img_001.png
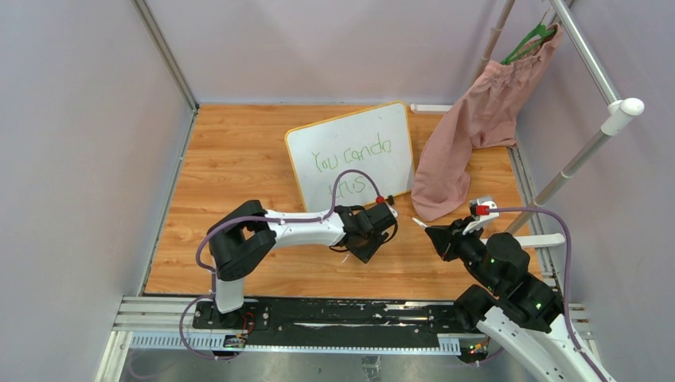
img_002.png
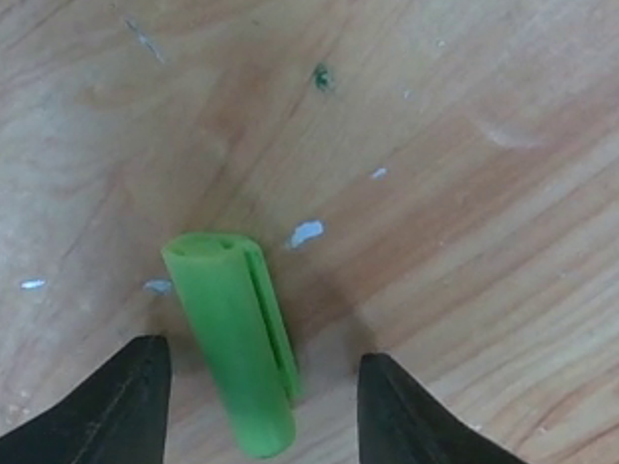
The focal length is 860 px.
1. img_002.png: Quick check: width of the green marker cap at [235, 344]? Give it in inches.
0.6
